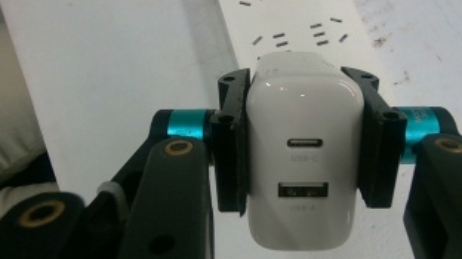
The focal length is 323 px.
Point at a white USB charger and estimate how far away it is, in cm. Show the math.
Position in the image: (304, 159)
Opposite edges: (250, 150), (359, 152)
Size in the image = sqrt((359 - 250)**2 + (152 - 150)**2) = 109 px
Real size ~ 3.2 cm
Distance from the camera = focal length * real size / size in the image = 323 * 3.2 / 109 = 9.5 cm
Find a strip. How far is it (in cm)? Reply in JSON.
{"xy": [282, 3], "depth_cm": 21.3}
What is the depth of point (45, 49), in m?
0.23
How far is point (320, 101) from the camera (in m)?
0.09
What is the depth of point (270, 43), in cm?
20.4
